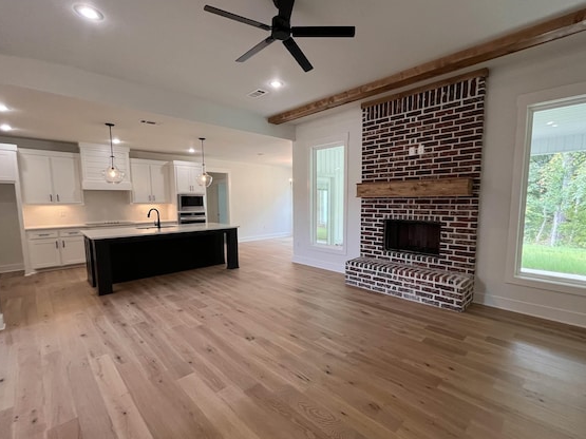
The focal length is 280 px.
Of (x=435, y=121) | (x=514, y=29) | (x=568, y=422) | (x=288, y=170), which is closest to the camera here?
(x=568, y=422)

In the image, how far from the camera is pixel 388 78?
3.58 metres

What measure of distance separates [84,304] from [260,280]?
237 centimetres

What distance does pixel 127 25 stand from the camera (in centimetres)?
260

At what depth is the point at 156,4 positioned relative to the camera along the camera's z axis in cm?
233

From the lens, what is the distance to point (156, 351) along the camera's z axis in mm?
2497

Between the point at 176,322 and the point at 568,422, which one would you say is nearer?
the point at 568,422

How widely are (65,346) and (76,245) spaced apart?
4055 millimetres

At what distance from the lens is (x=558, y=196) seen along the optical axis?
2.97 metres

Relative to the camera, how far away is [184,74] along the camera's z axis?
3575 mm

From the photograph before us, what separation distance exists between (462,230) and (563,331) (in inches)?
55.8

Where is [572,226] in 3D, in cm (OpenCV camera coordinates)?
(312, 8, 289)

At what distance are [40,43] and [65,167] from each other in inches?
151

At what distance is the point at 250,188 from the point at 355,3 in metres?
7.33

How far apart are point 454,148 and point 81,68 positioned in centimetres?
467

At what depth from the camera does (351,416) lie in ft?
5.51

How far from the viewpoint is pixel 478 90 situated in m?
3.28

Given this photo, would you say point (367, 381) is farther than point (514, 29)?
No

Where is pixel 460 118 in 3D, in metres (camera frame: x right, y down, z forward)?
(2.16, -1.28, 3.45)

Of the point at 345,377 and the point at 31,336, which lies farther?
the point at 31,336

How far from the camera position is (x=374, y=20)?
2455mm

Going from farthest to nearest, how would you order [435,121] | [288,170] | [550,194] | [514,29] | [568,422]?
[288,170] > [435,121] > [550,194] > [514,29] > [568,422]

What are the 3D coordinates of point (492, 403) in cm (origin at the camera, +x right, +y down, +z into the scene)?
(134, 123, 173)
